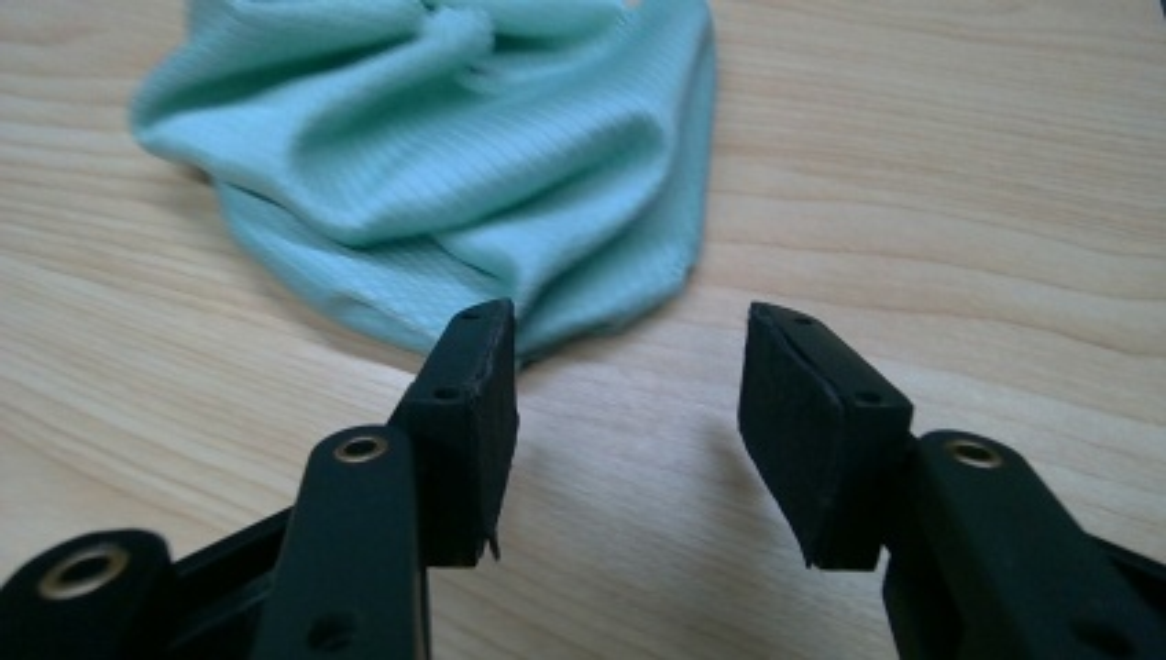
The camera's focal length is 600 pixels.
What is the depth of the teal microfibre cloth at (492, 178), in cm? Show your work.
Physical size ≈ 11.5 cm
Edge pixels: (210, 178), (705, 178)
Apparent size = 705 - 210 = 495 px
Distance = focal length × physical size / apparent size = 600 × 11.5 / 495 = 13.9 cm
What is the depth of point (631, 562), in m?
0.10
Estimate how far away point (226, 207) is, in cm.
13.5
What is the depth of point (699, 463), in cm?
11.3
